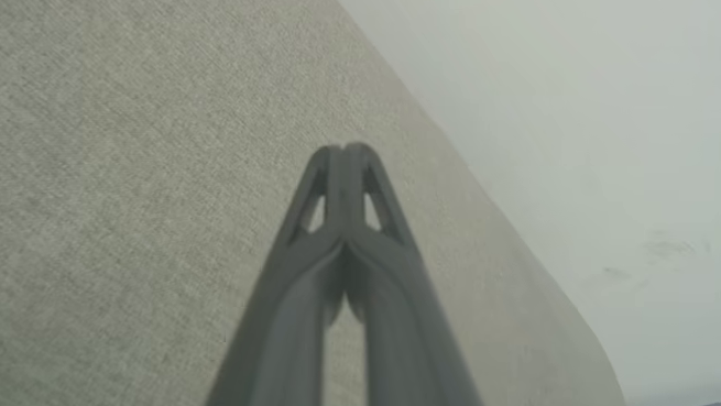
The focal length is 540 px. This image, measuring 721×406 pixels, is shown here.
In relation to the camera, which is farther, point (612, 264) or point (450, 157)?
point (612, 264)

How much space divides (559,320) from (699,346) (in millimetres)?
711

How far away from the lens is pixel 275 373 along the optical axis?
0.067 metres

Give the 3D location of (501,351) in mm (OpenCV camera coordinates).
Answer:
(97, 100, 383)

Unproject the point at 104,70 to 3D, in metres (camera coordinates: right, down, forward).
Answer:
(-0.096, -0.050, 0.198)

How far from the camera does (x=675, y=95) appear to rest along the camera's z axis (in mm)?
666

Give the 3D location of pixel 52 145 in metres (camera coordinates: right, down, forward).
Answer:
(-0.101, -0.019, 0.175)

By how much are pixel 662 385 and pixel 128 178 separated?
1.253 metres

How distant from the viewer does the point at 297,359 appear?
0.070 meters

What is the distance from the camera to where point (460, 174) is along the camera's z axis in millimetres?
450

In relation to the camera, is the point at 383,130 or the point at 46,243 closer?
the point at 46,243

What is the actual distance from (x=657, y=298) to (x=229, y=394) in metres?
1.052

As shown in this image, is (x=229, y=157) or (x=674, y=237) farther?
(x=674, y=237)

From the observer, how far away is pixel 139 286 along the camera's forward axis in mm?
187

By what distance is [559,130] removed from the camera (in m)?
0.731

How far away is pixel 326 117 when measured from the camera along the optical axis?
12.22 inches

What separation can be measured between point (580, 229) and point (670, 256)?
0.161 meters

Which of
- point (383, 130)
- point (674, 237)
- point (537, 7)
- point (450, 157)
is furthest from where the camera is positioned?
point (674, 237)

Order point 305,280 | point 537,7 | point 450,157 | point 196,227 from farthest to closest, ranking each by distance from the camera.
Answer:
point 537,7, point 450,157, point 196,227, point 305,280

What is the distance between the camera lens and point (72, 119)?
0.598 feet

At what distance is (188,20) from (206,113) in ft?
0.161

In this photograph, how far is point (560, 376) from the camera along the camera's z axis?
463mm

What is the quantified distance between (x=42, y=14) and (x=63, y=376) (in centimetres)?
12.2
